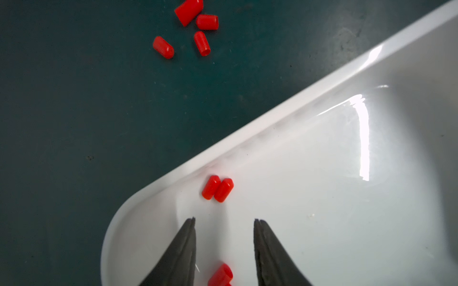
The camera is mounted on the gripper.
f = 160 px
Tell me how far the end effector's fingertips are from the storage box at (272, 116). Report lengths in m. A rough figure will do. Leave out the unit.
0.07
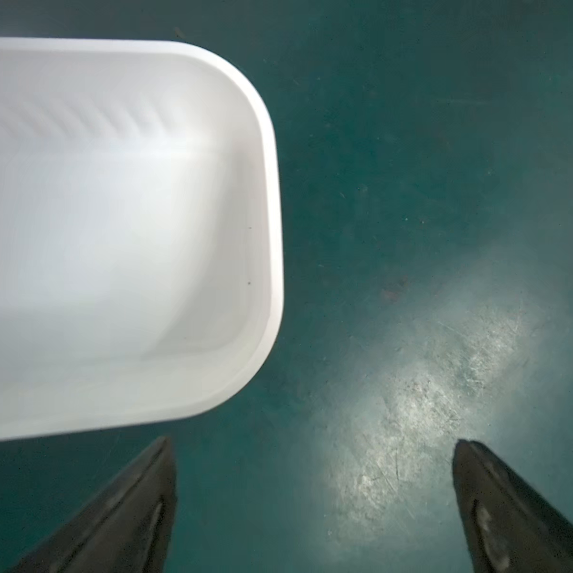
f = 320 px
Tell me how far the end effector's fingertips are from the box at (88, 222). Report lengths in m. A rough figure will do. Leave out the unit.
0.19
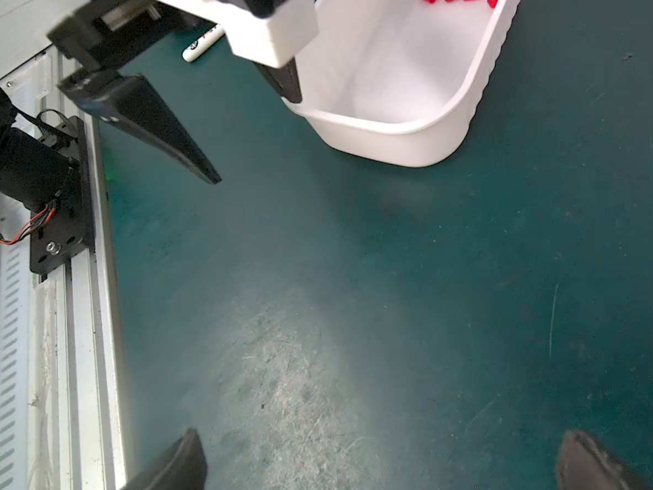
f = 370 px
Tell me how far the end effector's fingertips are from the storage box at (408, 146). Report lengths in m. A rough figure will do. Leave out the unit.
0.22
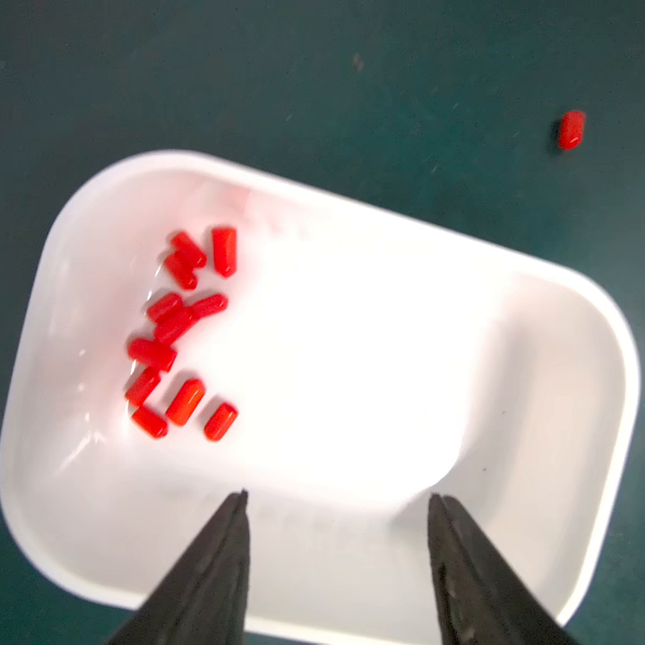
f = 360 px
Tell me how far the end effector's fingertips are from the storage box at (559, 391). Report lengths in m. A rough figure will do. Leave out the unit.
0.15
